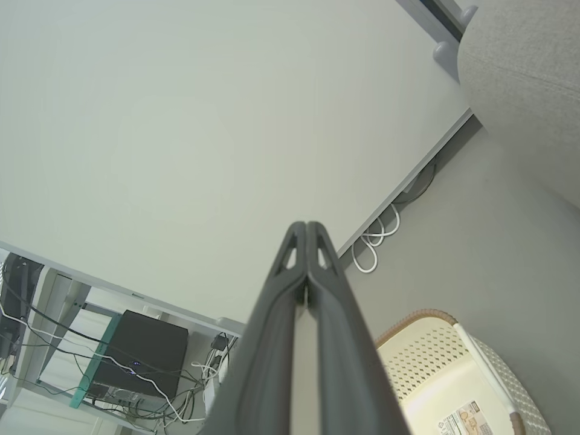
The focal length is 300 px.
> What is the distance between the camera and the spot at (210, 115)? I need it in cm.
The spot at (210, 115) sits about 62.2 cm away.
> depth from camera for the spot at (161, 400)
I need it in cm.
Roughly 174.0 cm from the viewpoint.
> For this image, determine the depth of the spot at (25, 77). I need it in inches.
About 22.2 in from the camera.
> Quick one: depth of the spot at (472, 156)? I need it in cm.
The camera is 68.0 cm from the spot at (472, 156).
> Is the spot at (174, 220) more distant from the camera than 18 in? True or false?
True
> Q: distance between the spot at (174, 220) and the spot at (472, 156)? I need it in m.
That's roughly 0.749 m.
